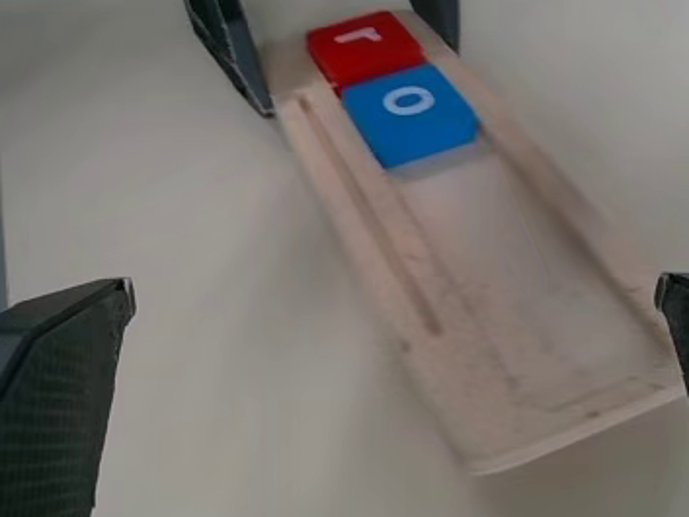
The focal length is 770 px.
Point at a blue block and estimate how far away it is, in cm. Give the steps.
Pixel: (408, 114)
Edges: (359, 130), (464, 98)
Size in pixels = √((464 − 359)² + (130 − 98)²) = 110 px
Real size ≈ 3.3 cm
Distance from the camera = focal length × real size / size in pixels = 770 × 3.3 / 110 = 23.1 cm
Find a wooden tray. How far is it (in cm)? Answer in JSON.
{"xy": [514, 295], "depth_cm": 17.7}
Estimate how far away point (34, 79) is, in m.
0.29
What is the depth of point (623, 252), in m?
0.18
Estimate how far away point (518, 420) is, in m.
0.15
